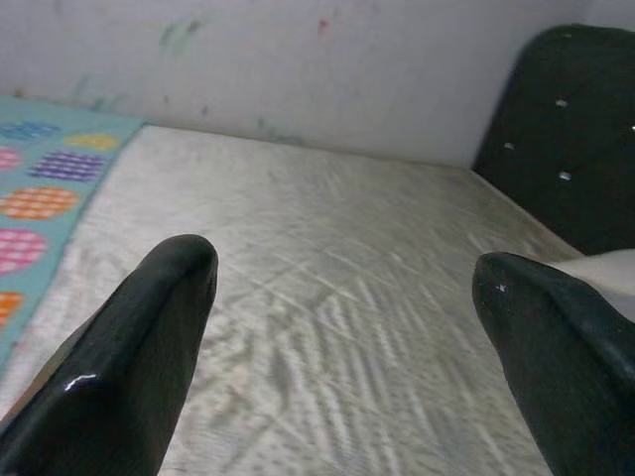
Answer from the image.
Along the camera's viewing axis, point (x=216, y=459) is 16.9 inches out.
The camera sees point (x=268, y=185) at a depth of 41.2 inches.
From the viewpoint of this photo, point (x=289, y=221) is 35.8 inches away.
